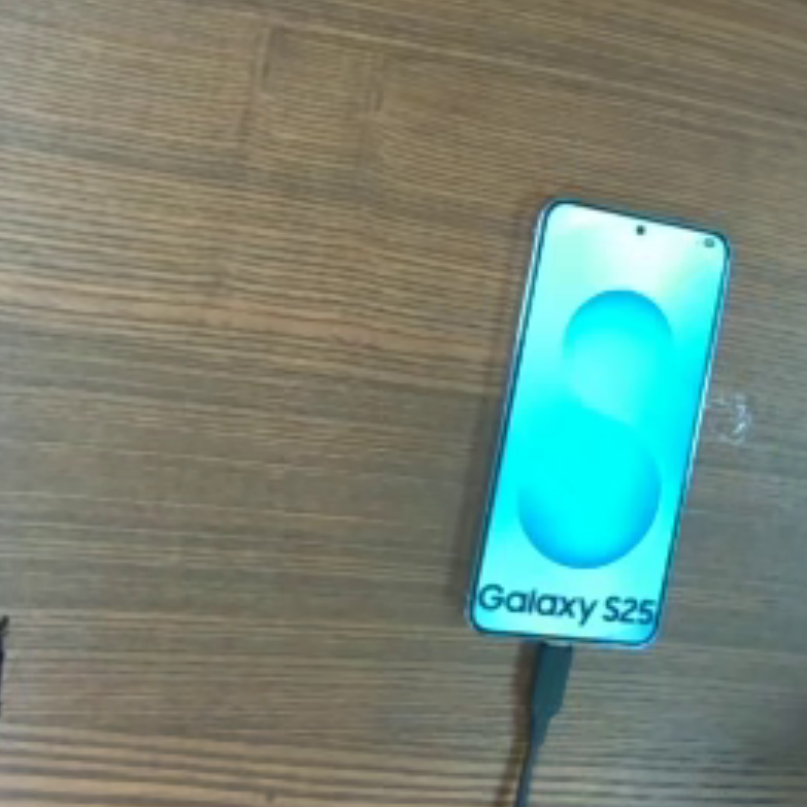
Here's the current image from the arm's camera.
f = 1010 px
The true length of the phone, not its pixel size, is 14.5cm.
